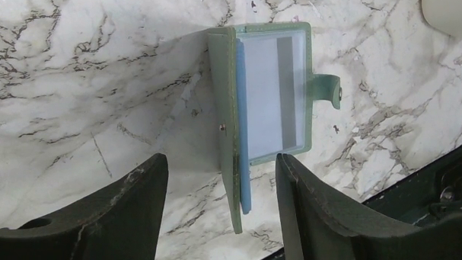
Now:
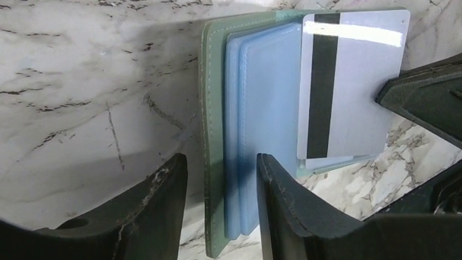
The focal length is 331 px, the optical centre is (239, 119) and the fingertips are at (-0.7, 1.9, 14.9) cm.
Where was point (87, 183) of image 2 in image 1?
[86, 188]
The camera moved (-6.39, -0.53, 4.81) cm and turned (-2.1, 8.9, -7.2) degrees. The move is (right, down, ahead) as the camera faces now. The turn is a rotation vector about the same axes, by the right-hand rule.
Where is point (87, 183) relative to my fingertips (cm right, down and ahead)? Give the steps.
In image 1: (86, 188)
Lens distortion: small
Corrected for the turn = (86, 188) rotated by (2.1, -8.9, 7.2) degrees = (12, 156)
Shift in x = 12 − 87 = -75 px
Pixels from centre = 12 − 239 = -227 px
Depth = (focal length × move right − pixels from centre × move ahead) ÷ shift = (331 × (-6.39) − (-227) × 4.81) ÷ (-75) = (-2115.09 − (-1091.87)) ÷ (-75) = -1023.22 ÷ (-75) = 13.6 cm
Right of the camera = (x − centre x) × depth ÷ focal length = (87 − 239) × 13.6 ÷ 331 = -6.2 cm
Down from the camera = (y − centre y) × depth ÷ focal length = (183 − 119) × 13.6 ÷ 331 = 2.6 cm
From the fingertips = (right, down, depth) − fingertips = (-6.2, 2.6, 13.6) − (-0.7, 1.9, 14.9) = (-5.5, 0.7, -1.3) cm
Is that point where the fingertips would close? no
